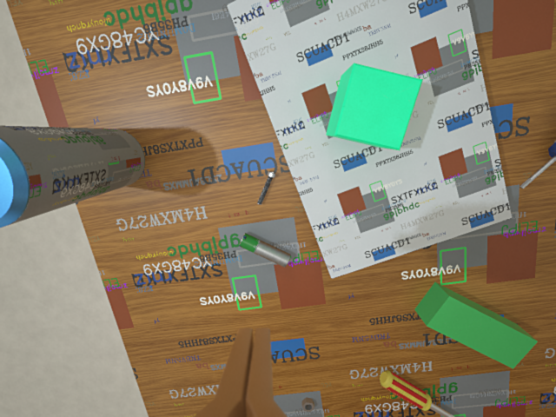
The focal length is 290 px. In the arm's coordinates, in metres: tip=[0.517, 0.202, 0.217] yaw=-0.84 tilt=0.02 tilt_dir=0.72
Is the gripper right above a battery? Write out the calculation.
Battery: pixel (265, 250)
Where the gripper would land: (275, 200)
Offset right in the image ≈ -0.010 m
Offset up in the image ≈ -0.046 m
Image right, in the arm's axes = (cos(yaw), sin(yaw)) = (cos(-0.84), sin(-0.84)) = (0.667, -0.745)
Image up, in the arm's axes = (-sin(yaw), cos(yaw)) = (0.745, 0.667)
Move = offset right * image right + offset up * image up = -0.010 * (0.667, -0.745) + (-0.046) * (0.745, 0.667) = (-0.041, -0.023) m
Goal = tip + move = (0.517, 0.202) + (-0.041, -0.023) = (0.476, 0.179) m
Length of the move = sqrt((-0.041)^2 + (-0.023)^2) = 0.047 m
Lined up (within 0.02 m)? 0.047 >= 0.02, so no
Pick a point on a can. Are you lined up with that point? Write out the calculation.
Can: pixel (62, 167)
Where the gripper would land: (275, 200)
Offset right in the image ≈ -0.120 m
Offset up in the image ≈ 0.046 m
Image right, in the arm's axes = (cos(yaw), sin(yaw)) = (cos(-0.84), sin(-0.84)) = (0.667, -0.745)
Image up, in the arm's axes = (-sin(yaw), cos(yaw)) = (0.745, 0.667)
Move = offset right * image right + offset up * image up = -0.120 * (0.667, -0.745) + 0.046 * (0.745, 0.667) = (-0.046, 0.120) m
Goal = tip + move = (0.517, 0.202) + (-0.046, 0.120) = (0.471, 0.322) m
Length of the move = sqrt((-0.046)^2 + 0.120^2) = 0.129 m
Lined up (within 0.02 m)? 0.129 >= 0.02, so no
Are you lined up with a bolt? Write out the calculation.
Bolt: pixel (266, 187)
Where the gripper would land: (275, 200)
Offset right in the image ≈ -0.009 m
Offset up in the image ≈ 0.014 m
Image right, in the arm's axes = (cos(yaw), sin(yaw)) = (cos(-0.84), sin(-0.84)) = (0.667, -0.745)
Image up, in the arm's axes = (-sin(yaw), cos(yaw)) = (0.745, 0.667)
Move = offset right * image right + offset up * image up = -0.009 * (0.667, -0.745) + 0.014 * (0.745, 0.667) = (0.004, 0.016) m
Goal = tip + move = (0.517, 0.202) + (0.004, 0.016) = (0.521, 0.218) m
Length of the move = sqrt(0.004^2 + 0.016^2) = 0.016 m
Lined up (within 0.02 m)? 0.016 < 0.02, so yes
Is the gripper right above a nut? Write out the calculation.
Nut: pixel (307, 407)
Where the gripper would land: (275, 200)
Offset right in the image ≈ 0.033 m
Offset up in the image ≈ -0.247 m
Image right, in the arm's axes = (cos(yaw), sin(yaw)) = (cos(-0.84), sin(-0.84)) = (0.667, -0.745)
Image up, in the arm's axes = (-sin(yaw), cos(yaw)) = (0.745, 0.667)
Move = offset right * image right + offset up * image up = 0.033 * (0.667, -0.745) + (-0.247) * (0.745, 0.667) = (-0.162, -0.189) m
Goal = tip + move = (0.517, 0.202) + (-0.162, -0.189) = (0.355, 0.013) m
Length of the move = sqrt((-0.162)^2 + (-0.189)^2) = 0.249 m
Lined up (within 0.02 m)? 0.249 >= 0.02, so no
